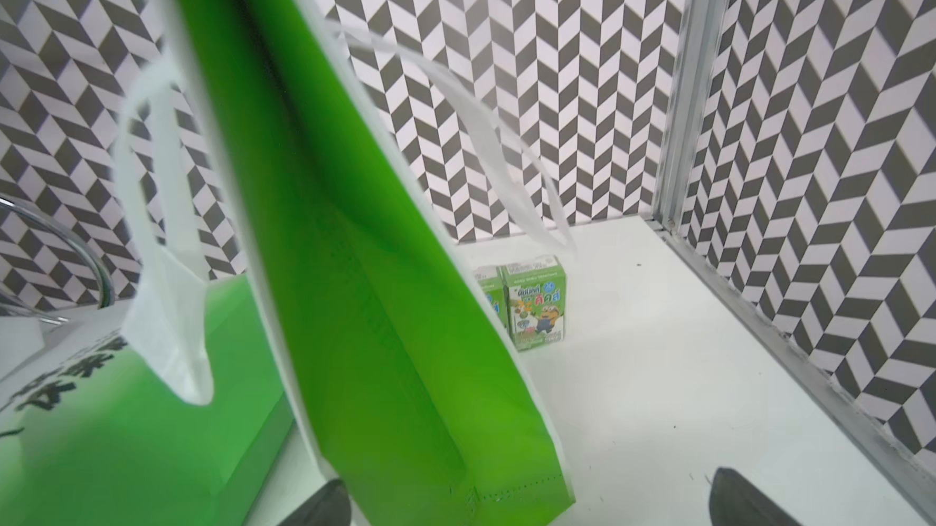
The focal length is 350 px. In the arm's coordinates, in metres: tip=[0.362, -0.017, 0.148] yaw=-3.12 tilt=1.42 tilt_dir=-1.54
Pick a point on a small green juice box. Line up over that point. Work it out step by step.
Small green juice box: pixel (537, 302)
Spot straight below the gripper: below the image
Gap right in the image ≈ 0.020 m
Gap up in the image ≈ 0.194 m
Image right, in the arm's axes = (cos(yaw), sin(yaw)) = (cos(-3.12), sin(-3.12)) = (-1.000, -0.022)
Image up, in the arm's axes = (-sin(yaw), cos(yaw)) = (0.022, -1.000)
Move = gap right · image right + gap up · image up = 0.020 · (-1.000, -0.022) + 0.194 · (0.022, -1.000) = (-0.016, -0.194) m
Goal = tip + move = (0.362, -0.017) + (-0.016, -0.194) = (0.346, -0.211) m
Distance to move = √((-0.016)² + (-0.194)²) = 0.195 m
Lined up before the move (within 0.02 m)? 0.195 ≥ 0.02, so no
